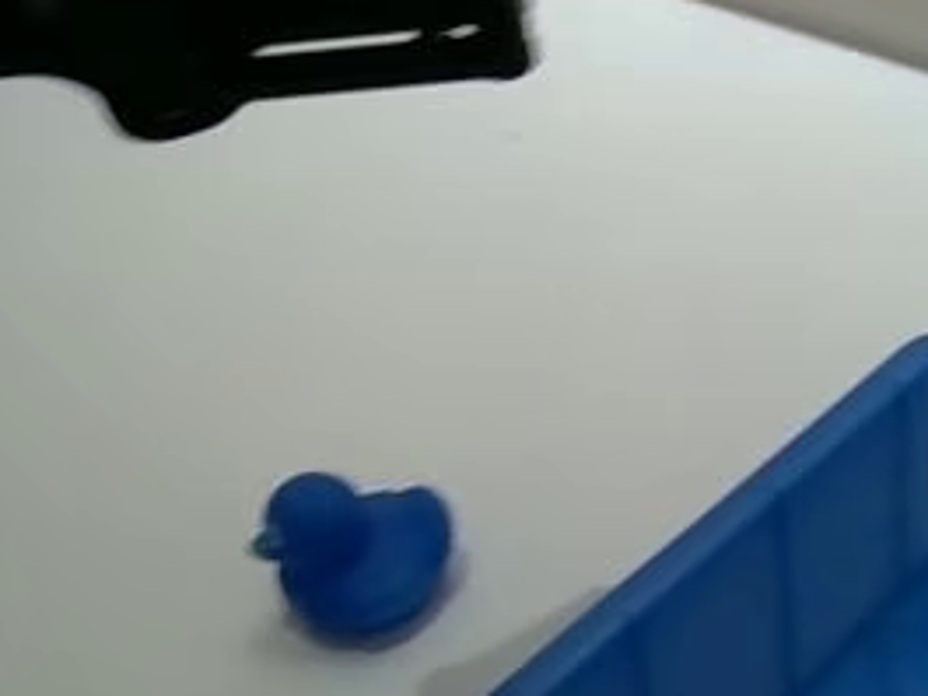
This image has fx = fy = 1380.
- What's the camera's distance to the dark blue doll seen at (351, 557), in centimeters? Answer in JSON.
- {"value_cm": 37.0}
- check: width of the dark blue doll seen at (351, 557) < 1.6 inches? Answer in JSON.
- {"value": false}
